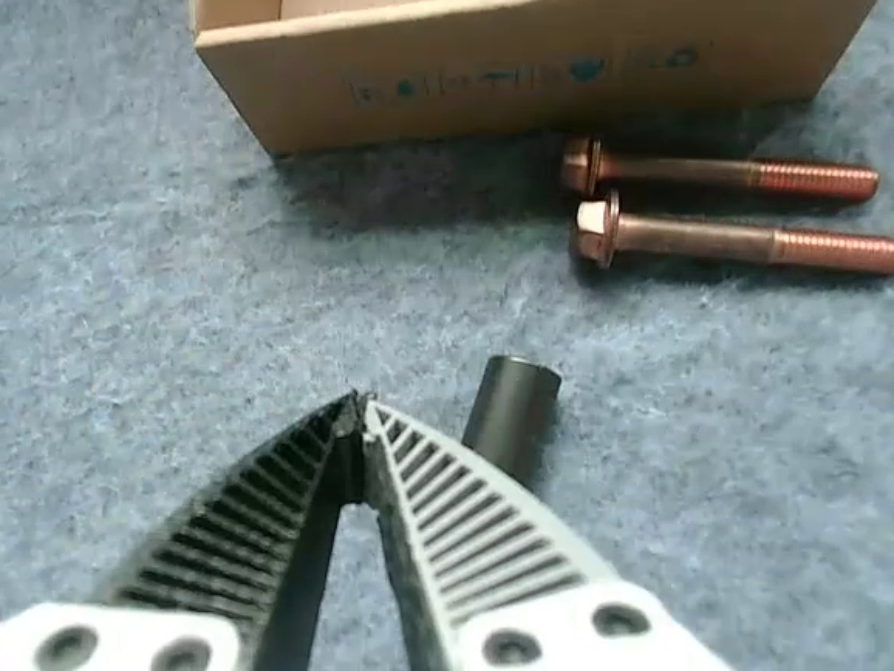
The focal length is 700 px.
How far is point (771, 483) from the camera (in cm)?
15.3
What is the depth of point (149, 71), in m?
0.230
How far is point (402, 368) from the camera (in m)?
0.178
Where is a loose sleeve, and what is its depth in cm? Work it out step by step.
Position in the image: (511, 415)
Edges: (474, 404), (548, 431)
Apparent size = √((548 − 474)² + (431 − 404)²) = 79 px
Real size ≈ 1.7 cm
Distance = focal length × real size ÷ apparent size = 700 × 1.7 ÷ 79 = 15.1 cm
